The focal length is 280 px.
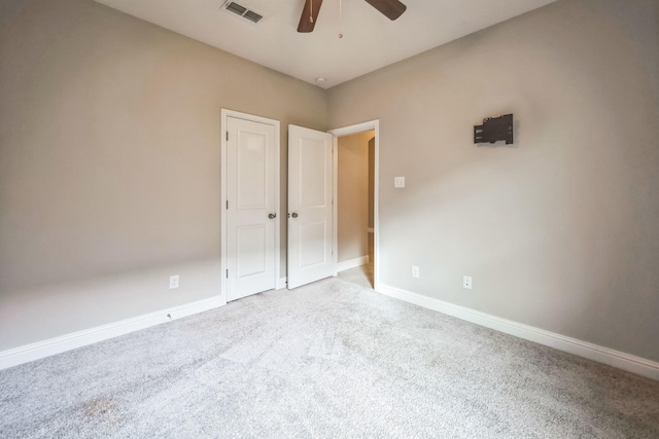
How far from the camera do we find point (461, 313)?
8.68 ft

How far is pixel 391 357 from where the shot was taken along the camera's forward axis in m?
2.01

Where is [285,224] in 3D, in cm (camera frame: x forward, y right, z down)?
(348, -55, 7)

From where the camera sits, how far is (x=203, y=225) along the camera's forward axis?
2773mm

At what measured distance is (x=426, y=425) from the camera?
55.4 inches

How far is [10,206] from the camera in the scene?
1870mm

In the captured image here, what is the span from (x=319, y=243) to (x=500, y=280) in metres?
2.14

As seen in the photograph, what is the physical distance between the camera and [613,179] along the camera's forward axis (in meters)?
1.89

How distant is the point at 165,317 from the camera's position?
2555 mm

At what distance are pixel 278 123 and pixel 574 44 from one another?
9.00 feet

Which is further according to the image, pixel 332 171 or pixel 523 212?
pixel 332 171

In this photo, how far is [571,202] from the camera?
2047 millimetres

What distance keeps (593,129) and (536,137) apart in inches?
12.7

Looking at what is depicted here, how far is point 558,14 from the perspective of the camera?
2.06 meters

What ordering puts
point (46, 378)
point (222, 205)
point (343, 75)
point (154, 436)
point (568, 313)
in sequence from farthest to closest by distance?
point (343, 75)
point (222, 205)
point (568, 313)
point (46, 378)
point (154, 436)

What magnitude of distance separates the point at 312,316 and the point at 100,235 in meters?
1.92

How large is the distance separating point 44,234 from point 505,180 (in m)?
3.60

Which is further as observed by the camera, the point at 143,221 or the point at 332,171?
the point at 332,171

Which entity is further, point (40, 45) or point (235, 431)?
point (40, 45)

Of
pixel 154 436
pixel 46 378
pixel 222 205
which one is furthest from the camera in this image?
pixel 222 205

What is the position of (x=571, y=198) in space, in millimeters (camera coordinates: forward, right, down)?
(2045, 1801, -153)

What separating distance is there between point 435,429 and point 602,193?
1934mm

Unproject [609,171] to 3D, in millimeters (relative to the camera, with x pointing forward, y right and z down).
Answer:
(1901, 1931, -334)
